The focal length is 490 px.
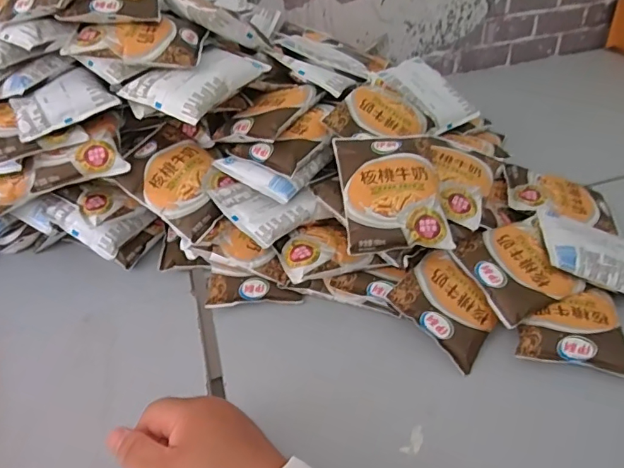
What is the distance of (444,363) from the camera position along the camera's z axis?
0.445 meters

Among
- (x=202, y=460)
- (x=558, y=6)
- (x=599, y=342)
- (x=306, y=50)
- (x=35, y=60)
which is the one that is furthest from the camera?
(x=558, y=6)

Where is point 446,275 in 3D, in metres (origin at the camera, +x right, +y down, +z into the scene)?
(0.128, 0.040, 0.469)

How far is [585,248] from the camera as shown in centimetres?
47.8

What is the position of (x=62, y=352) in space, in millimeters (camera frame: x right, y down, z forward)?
(-241, 115, 477)

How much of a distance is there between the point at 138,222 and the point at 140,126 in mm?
108

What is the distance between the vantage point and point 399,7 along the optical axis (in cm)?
84.5

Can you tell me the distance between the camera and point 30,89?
50.0cm

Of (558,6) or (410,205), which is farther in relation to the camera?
(558,6)

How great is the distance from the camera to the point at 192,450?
0.310 meters

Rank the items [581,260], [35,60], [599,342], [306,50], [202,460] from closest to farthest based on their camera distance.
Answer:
[202,460] → [599,342] → [581,260] → [35,60] → [306,50]

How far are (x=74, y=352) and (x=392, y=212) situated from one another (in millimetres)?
332

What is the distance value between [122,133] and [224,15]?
171 mm

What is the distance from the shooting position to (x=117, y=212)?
0.530 m

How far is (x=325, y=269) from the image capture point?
18.17 inches

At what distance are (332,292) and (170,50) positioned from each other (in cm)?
29.0

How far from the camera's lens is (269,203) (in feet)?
1.652

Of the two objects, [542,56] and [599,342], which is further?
[542,56]

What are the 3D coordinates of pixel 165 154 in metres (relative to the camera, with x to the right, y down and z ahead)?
(-0.156, -0.084, 0.526)

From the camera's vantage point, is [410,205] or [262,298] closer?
[410,205]

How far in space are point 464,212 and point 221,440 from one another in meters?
0.303

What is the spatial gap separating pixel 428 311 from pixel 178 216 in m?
0.262

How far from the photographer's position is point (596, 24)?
38.57 inches
